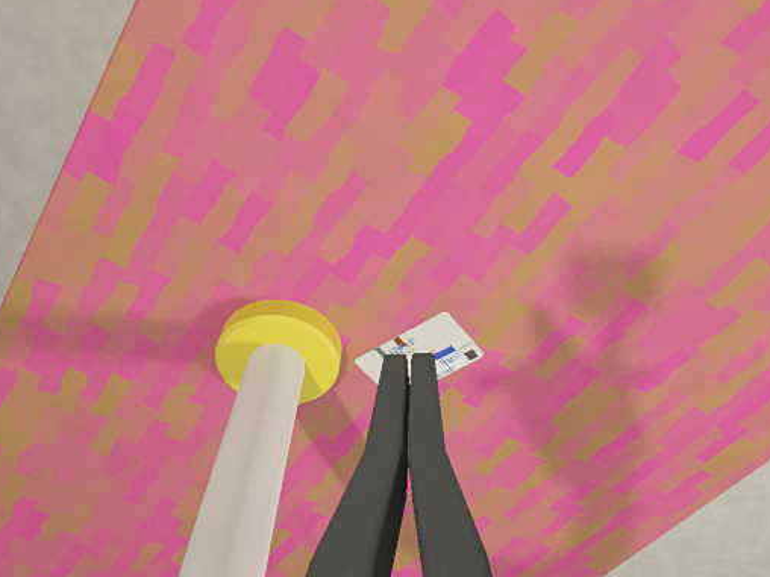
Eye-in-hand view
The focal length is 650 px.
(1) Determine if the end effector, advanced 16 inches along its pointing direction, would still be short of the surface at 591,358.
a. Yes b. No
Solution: b.
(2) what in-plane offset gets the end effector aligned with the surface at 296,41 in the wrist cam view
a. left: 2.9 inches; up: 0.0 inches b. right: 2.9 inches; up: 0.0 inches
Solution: a.
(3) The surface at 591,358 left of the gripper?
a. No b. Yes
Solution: a.
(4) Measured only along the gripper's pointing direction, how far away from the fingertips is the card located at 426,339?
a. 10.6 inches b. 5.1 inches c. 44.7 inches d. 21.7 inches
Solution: a.
